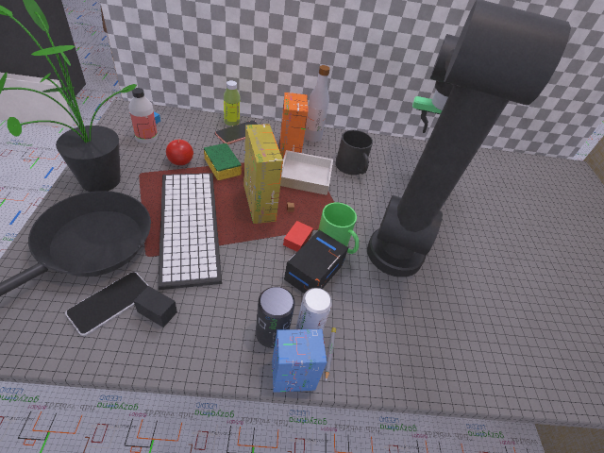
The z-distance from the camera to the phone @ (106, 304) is 768 mm.
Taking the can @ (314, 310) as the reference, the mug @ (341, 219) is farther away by 278 mm.
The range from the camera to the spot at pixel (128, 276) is 816 mm.
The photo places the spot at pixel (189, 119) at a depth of 1243 mm.
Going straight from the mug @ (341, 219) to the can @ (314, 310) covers 330 mm.
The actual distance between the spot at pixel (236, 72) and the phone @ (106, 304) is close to 847 mm.
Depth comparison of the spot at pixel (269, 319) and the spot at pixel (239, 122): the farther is the spot at pixel (239, 122).
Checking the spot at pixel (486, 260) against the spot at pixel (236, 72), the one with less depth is the spot at pixel (486, 260).
